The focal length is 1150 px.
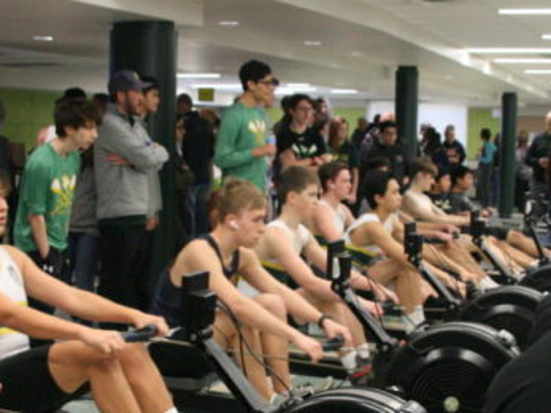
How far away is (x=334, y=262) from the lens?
4.22 metres

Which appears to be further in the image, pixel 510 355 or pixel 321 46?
pixel 321 46

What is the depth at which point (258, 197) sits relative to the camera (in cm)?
441

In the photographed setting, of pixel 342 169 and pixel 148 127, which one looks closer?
pixel 342 169

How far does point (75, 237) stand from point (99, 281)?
30 cm

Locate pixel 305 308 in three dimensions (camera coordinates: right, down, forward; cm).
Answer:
(13, 43, 483)

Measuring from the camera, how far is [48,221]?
5921 mm

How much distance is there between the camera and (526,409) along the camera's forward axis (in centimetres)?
248

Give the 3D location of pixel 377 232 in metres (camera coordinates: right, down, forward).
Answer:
(0.56, 0.15, 6.29)

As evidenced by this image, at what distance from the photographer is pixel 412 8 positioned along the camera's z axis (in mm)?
10658

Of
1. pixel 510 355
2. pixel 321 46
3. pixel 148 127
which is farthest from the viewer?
pixel 321 46

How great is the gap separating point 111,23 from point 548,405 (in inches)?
284

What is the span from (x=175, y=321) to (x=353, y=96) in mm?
22230

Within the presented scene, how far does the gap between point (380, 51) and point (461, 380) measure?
33.9ft

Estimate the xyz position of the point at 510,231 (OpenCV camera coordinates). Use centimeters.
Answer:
(194, 21, 947)

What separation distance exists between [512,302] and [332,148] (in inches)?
216

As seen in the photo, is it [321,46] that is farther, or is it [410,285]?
[321,46]

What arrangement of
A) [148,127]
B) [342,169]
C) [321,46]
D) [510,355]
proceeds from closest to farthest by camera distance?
[510,355] < [342,169] < [148,127] < [321,46]

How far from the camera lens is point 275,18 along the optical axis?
1021 cm

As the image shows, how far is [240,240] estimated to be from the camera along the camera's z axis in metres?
4.47

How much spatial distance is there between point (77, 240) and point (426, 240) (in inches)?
86.4

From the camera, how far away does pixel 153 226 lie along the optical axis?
638 centimetres

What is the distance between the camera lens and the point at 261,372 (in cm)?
460
